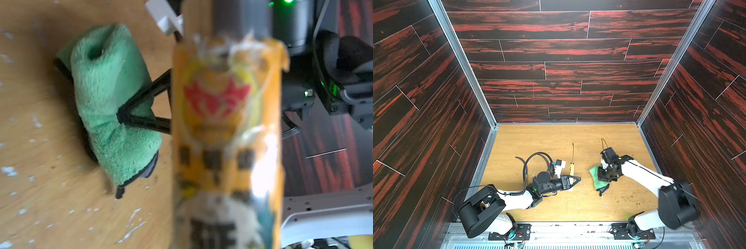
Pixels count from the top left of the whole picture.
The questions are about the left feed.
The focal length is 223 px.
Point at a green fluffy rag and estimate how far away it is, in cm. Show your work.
Pixel: (111, 94)
Edges: (89, 30), (144, 177)
Span in the image = √((144 - 89)² + (177 - 30)²) = 157 px
True span ≈ 15.6 cm
Depth = focal length · true span / span in the image = 223 · 15.6 / 157 = 22.2 cm
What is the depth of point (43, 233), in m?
0.19
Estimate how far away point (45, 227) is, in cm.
19.0
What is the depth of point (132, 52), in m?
0.22
